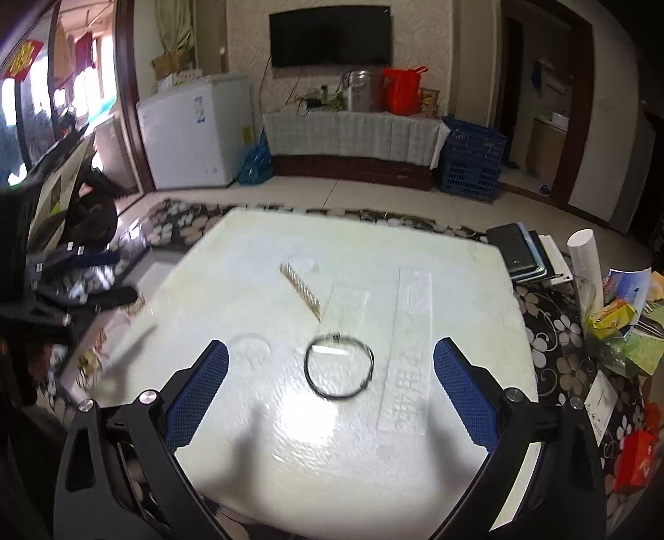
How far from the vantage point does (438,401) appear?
136 mm

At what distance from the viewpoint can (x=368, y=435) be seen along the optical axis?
12.5 centimetres

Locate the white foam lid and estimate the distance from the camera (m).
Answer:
(290, 416), 0.134 m

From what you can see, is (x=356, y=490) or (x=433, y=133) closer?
(x=356, y=490)

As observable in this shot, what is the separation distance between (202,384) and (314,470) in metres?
0.083

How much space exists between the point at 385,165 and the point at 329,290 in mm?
1551

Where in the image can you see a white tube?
(585, 257)

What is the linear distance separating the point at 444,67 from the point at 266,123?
1.357 meters

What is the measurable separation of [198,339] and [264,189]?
161.1 centimetres

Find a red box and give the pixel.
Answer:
(634, 456)

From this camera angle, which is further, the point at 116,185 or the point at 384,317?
the point at 116,185

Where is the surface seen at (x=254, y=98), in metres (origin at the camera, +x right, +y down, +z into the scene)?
(-0.608, -1.443, 1.696)

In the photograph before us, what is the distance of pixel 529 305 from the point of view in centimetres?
30.3

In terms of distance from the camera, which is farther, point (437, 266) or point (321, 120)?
point (321, 120)

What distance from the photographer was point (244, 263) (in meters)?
0.238

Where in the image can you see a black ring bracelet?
[338, 365]

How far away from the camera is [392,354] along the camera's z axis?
16.4cm

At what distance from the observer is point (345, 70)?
1446 mm

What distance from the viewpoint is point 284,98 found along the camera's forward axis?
1.691m

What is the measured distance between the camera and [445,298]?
0.201 metres

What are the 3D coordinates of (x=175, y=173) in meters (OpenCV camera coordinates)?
(-1.211, -0.795, 1.660)
